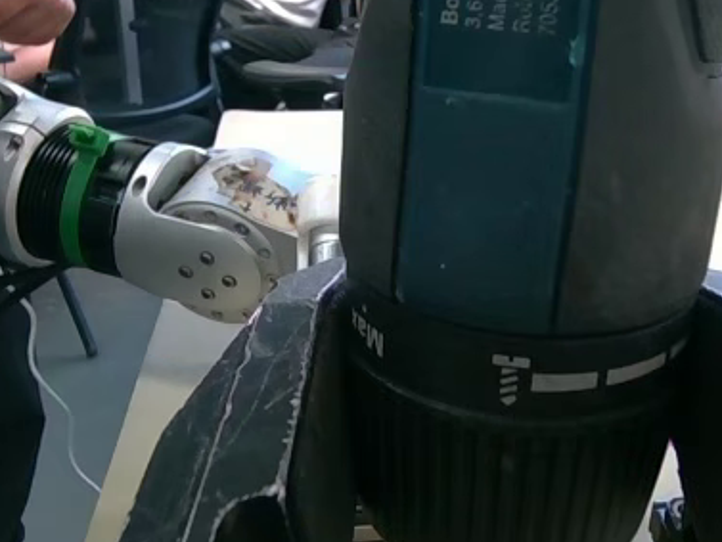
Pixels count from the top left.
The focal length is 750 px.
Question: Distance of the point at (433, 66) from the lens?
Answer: Approx. 6.2 centimetres.

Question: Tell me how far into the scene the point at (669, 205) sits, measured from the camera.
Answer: Approx. 6.3 centimetres.

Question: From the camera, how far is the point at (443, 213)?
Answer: Approx. 6.6 centimetres.

